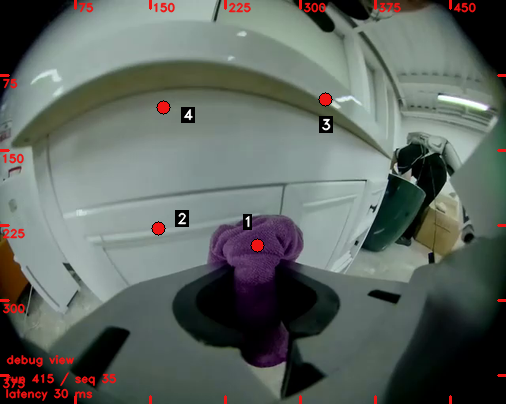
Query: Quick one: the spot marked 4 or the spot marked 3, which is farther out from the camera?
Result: The spot marked 3
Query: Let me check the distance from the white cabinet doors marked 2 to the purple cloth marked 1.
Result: 10.0 cm
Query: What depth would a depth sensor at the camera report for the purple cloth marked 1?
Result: 8.1 cm
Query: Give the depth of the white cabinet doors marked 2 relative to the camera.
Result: 10.0 cm
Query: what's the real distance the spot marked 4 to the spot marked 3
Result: 15.7 cm
